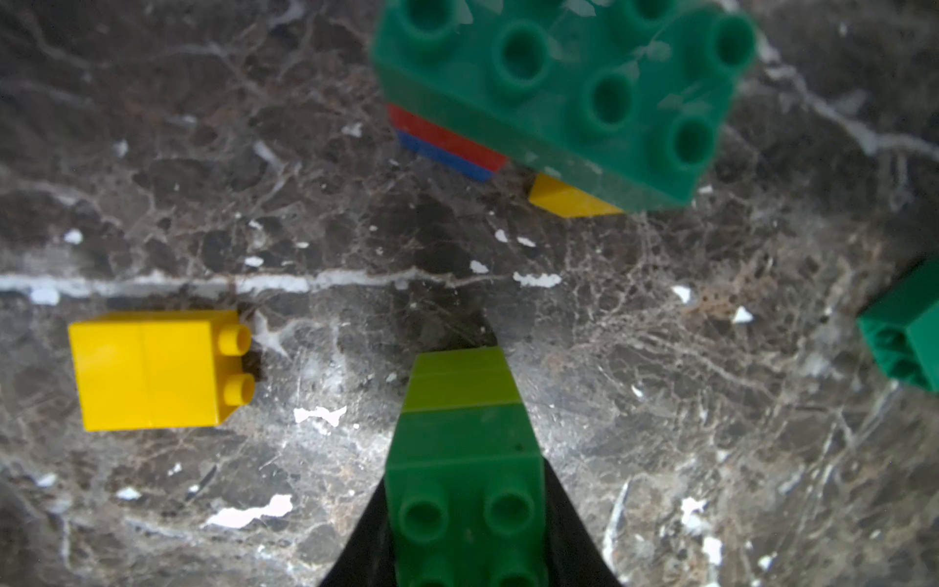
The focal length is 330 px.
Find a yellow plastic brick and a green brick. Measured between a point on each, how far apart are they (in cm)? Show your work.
Yellow plastic brick: pixel (158, 363), depth ≈ 9.8 cm
Green brick: pixel (598, 96), depth ≈ 5.7 cm
Difference in the image plane ≈ 12.6 cm
Depth difference = 9.8 − 5.7 = 4.1 cm
Distance = √(difference in the image plane² + depth difference²) = √(12.6² + 4.1²) = 13.3 cm
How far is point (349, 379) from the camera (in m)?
0.12
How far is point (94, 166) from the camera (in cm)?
10.3
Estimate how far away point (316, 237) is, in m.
0.11
